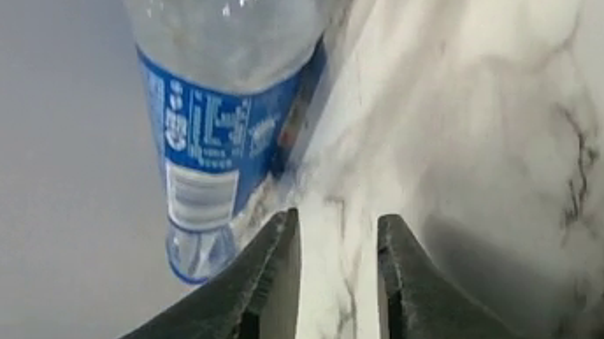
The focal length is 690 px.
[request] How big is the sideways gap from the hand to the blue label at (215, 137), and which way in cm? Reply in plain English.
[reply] Measured left/right from the fingertips, the blue label at (215, 137) sits 3.9 cm to the left.
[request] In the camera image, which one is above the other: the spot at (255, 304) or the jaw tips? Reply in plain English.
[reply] In the camera image, the jaw tips are above the spot at (255, 304).
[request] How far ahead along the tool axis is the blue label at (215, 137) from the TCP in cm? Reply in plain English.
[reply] The fingertips would come level with the blue label at (215, 137) after a forward move of 5.3 cm.
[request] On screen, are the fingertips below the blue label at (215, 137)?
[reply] Yes.
